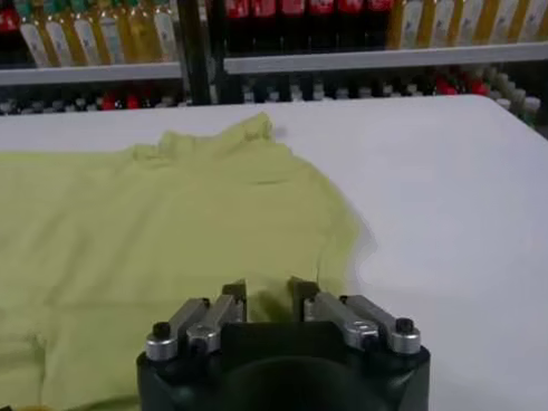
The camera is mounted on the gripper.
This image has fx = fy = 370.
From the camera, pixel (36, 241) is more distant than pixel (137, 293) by 50 mm.
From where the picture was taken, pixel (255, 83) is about 1193 mm away.
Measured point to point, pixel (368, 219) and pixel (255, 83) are 965 mm apart.
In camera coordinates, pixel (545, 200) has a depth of 343 mm.
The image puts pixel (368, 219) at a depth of 329 mm.
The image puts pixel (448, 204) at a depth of 342 mm.
